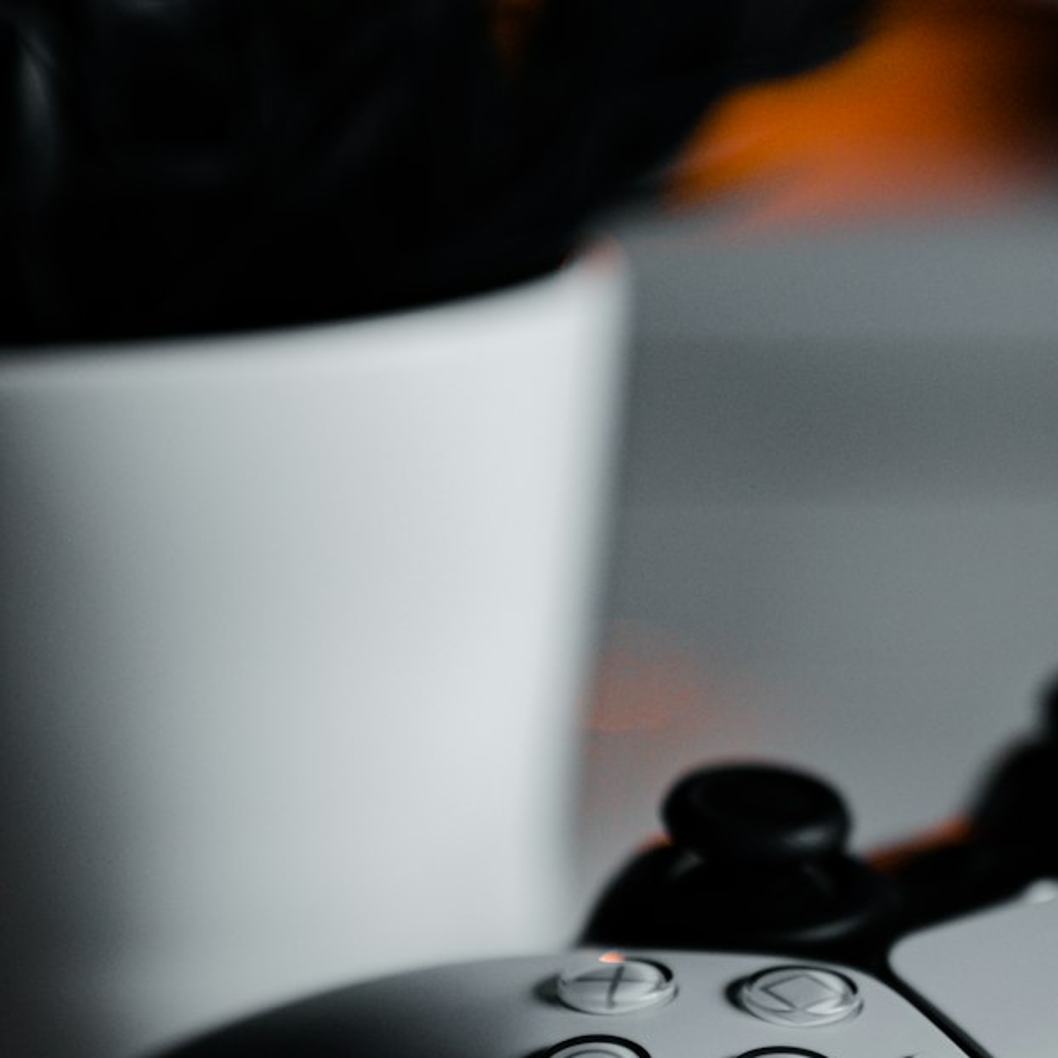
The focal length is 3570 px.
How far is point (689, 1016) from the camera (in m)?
0.32
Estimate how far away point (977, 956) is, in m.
0.33
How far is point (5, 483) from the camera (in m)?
0.36
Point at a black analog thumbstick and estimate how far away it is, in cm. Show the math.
Pixel: (756, 815)
Opposite edges: (660, 810), (849, 820)
Apparent size = √((849 - 660)² + (820 - 810)²) = 189 px
True size ≈ 1.8 cm
Depth = focal length × true size / apparent size = 3570 × 1.8 / 189 = 34.0 cm
